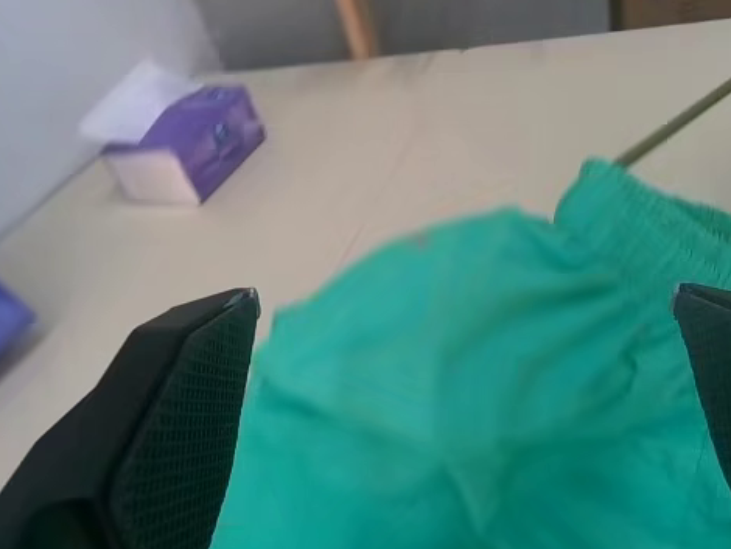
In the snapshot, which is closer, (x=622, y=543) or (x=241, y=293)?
(x=241, y=293)

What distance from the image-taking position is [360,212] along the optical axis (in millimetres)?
485

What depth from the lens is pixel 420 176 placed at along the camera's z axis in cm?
50.0

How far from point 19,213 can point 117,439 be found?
0.72m

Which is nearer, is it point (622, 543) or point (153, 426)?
point (153, 426)

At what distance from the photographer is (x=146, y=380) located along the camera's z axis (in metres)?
0.07

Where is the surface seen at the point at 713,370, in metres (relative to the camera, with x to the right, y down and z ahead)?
(0.052, 0.015, 0.088)

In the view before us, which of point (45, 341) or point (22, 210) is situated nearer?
point (45, 341)

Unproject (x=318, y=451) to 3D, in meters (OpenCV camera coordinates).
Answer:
(-0.020, 0.078, 0.277)

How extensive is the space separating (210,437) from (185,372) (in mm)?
12

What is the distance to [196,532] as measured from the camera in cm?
7.7

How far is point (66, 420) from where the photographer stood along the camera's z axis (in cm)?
6.8

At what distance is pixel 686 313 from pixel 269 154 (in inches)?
22.01

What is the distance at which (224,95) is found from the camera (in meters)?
0.61

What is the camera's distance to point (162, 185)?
23.62 inches

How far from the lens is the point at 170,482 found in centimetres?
7.2

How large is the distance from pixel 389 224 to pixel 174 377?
1.280 ft
